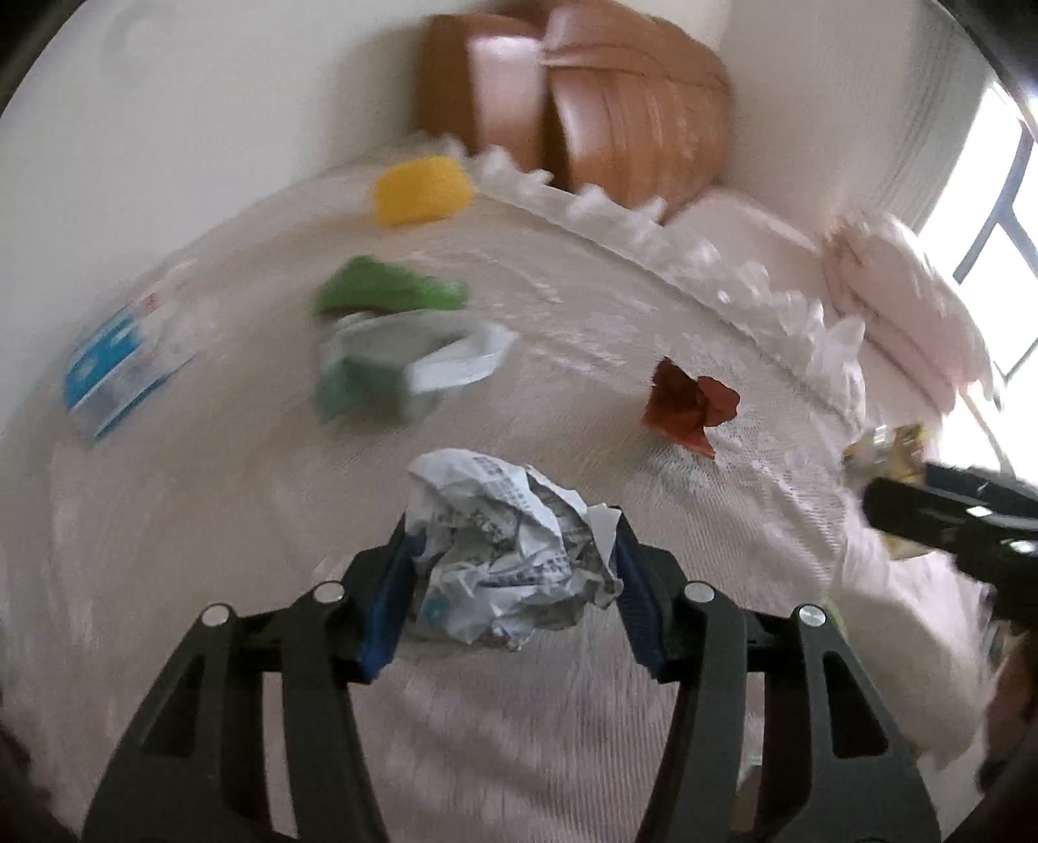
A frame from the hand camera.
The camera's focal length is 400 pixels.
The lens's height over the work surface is 0.165 meters.
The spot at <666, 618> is 0.086 meters above the work surface.
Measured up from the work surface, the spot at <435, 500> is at 0.080 meters.
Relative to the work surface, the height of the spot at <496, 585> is 0.073 meters.
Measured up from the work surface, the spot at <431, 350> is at 0.038 meters.
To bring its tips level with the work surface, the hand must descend 0.037 meters.
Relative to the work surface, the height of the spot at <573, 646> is 0.000 meters.
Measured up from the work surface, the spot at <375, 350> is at 0.038 meters.
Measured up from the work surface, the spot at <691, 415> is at 0.020 meters.
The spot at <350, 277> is 0.021 meters above the work surface.
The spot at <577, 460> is 0.000 meters above the work surface.
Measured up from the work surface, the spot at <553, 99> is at 0.064 meters.
